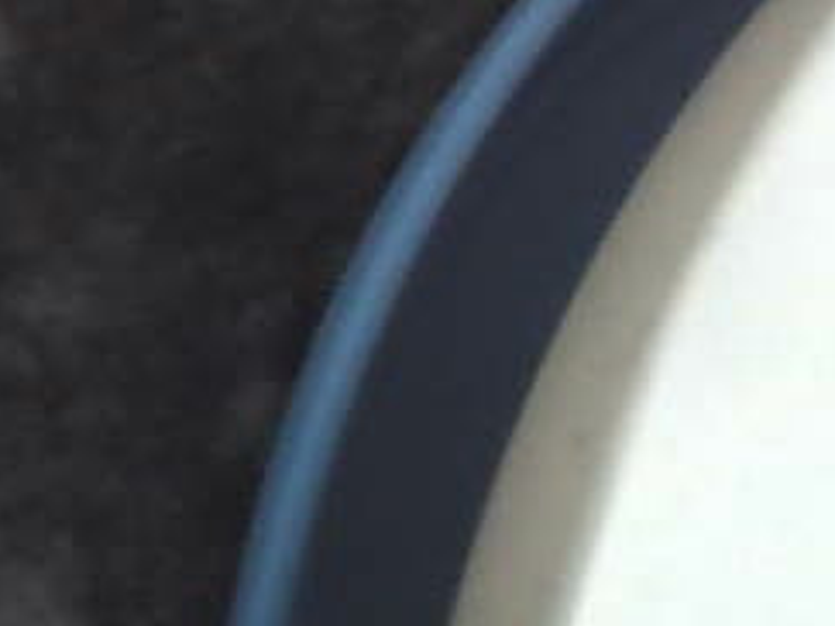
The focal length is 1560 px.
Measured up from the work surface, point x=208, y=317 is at 0.0 centimeters.
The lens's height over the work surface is 13.1 centimeters.
